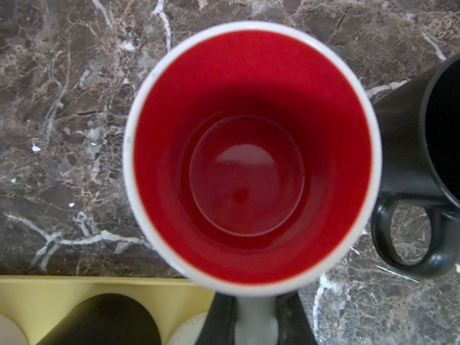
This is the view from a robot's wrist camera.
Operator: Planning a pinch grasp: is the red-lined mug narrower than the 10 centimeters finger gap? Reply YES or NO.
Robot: YES
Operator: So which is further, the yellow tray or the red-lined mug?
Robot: yellow tray
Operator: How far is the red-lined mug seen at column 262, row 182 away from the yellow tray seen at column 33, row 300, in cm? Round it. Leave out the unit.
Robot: 22
